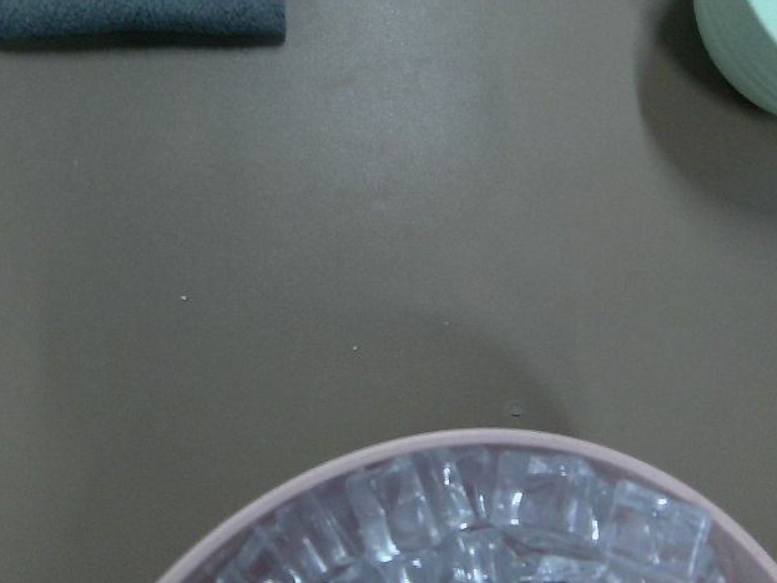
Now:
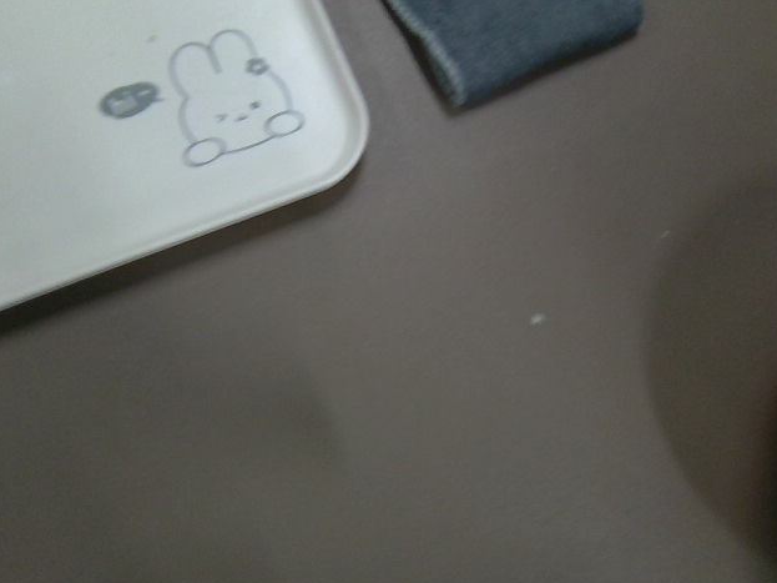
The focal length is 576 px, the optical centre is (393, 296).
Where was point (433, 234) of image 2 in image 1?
out of view
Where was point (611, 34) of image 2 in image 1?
[231, 26]
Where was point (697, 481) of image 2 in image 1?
out of view
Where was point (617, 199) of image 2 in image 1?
[145, 230]
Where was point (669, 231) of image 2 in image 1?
[192, 295]
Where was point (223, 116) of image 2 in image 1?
out of view
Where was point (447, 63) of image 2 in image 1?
out of view
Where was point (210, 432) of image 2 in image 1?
out of view
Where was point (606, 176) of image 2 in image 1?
[145, 197]
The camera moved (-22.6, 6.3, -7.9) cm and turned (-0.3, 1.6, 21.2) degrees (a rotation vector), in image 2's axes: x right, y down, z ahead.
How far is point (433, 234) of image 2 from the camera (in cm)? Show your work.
Match in image 1: out of view, so can't triangulate
Depth ≈ 29.0 cm
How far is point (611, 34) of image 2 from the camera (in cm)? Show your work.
Match in image 1: (231, 26)
Lens distortion: small
Without the rotation = (231, 26) rotated by (0.3, -1.6, -21.2) degrees = (125, 100)
Shift in x = 125 - 611 = -486 px
Pixels from centre = 125 - 393 = -268 px
Depth = (focal length * move right - pixels from centre * move ahead) / shift = (576 * (-22.6) - (-268) * (-7.9)) / (-486) = (-13017.6 - 2117.2) / (-486) = -15134.8 / (-486) = 31.1 cm
